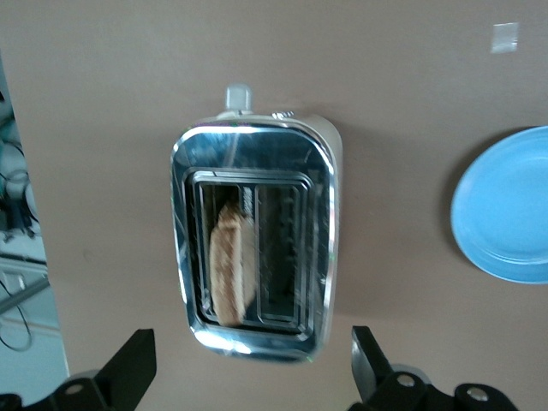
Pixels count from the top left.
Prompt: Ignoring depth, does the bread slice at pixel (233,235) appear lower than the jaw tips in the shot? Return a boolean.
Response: false

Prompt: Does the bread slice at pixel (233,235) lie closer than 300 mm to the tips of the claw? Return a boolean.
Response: true

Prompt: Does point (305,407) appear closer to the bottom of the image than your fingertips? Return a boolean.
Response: true

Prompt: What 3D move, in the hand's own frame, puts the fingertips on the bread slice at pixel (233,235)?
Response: left by 26 mm, up by 30 mm, forward by 116 mm

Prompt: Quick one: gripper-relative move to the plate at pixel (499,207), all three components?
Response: right by 291 mm, up by 42 mm, forward by 256 mm

